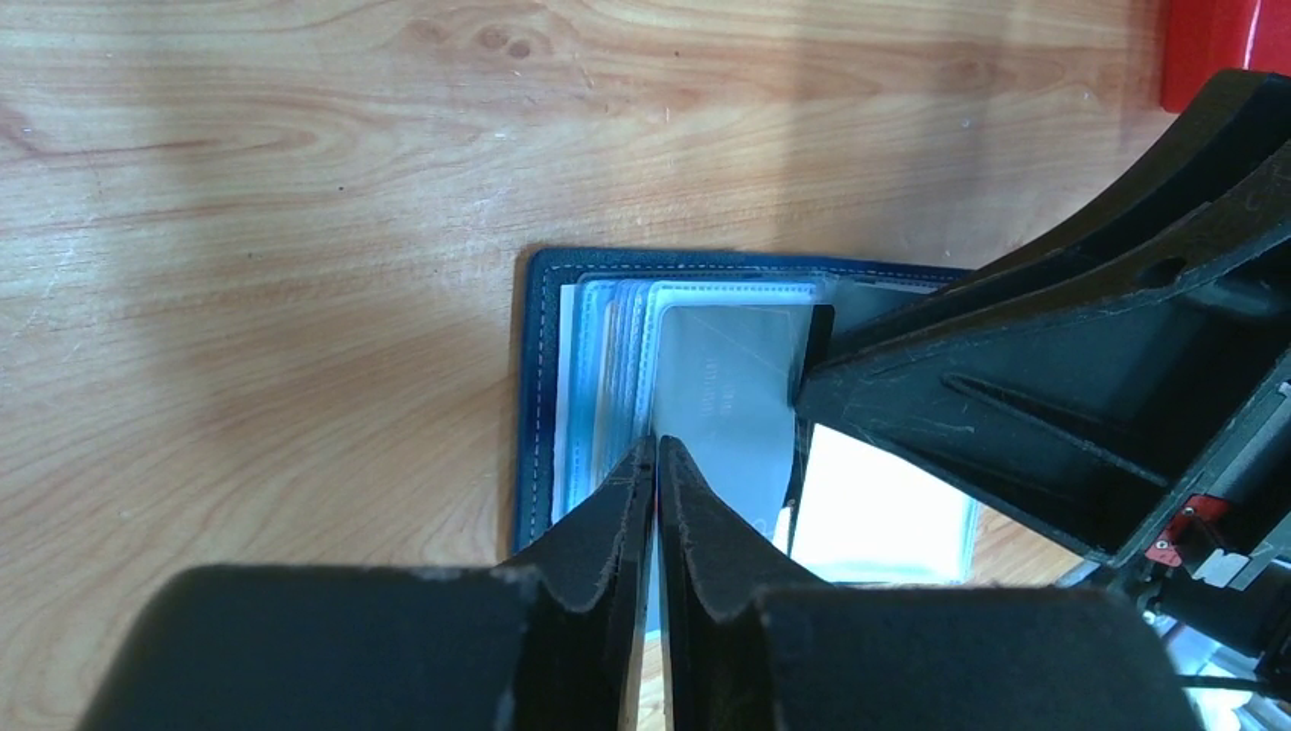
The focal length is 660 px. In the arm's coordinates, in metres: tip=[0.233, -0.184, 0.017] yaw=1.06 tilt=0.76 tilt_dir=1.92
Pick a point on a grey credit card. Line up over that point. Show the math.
Grey credit card: at (722, 383)
Where the gripper would land: (615, 422)
Offset right in the picture ≈ 0.021 m
Offset up in the picture ≈ 0.011 m
Picture right, in the arm's axes = (cos(yaw), sin(yaw)) = (cos(1.06), sin(1.06)) = (0.489, 0.872)
Picture up, in the arm's axes = (-sin(yaw), cos(yaw)) = (-0.872, 0.489)
Move = offset right × picture right + offset up × picture up = 0.021 × (0.489, 0.872) + 0.011 × (-0.872, 0.489) = (0.001, 0.024) m
Goal = tip + move = (0.233, -0.184) + (0.001, 0.024) = (0.234, -0.160) m
Distance to move = √(0.001² + 0.024²) = 0.024 m
Lined up already (within 0.02 m)? 0.024 ≥ 0.02, so no
